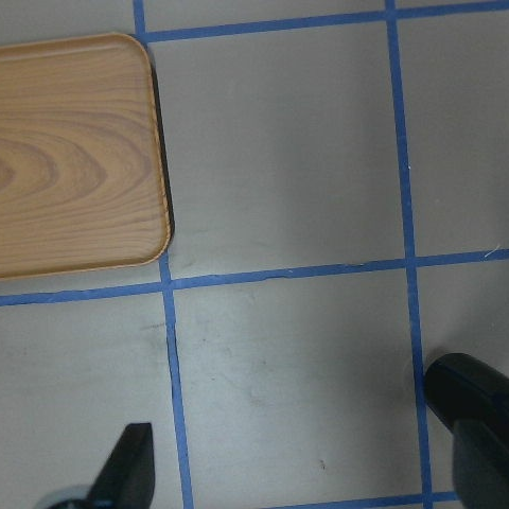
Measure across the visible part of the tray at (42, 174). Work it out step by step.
Physical size ≈ 22.2 cm
Opposite edges: (21, 45), (47, 273)
Size in pixels = √((47 − 21)² + (273 − 45)²) = 229 px
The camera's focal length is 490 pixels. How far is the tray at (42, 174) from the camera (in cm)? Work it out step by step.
Depth = focal length × physical size / size in pixels = 490 × 22.2 / 229 = 47.5 cm
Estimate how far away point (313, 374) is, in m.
0.491
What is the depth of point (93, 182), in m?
0.479
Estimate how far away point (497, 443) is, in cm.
13.1
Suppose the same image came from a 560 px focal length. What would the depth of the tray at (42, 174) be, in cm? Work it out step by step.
Depth = focal length × physical size / size in pixels = 560 × 22.2 / 229 = 54.3 cm
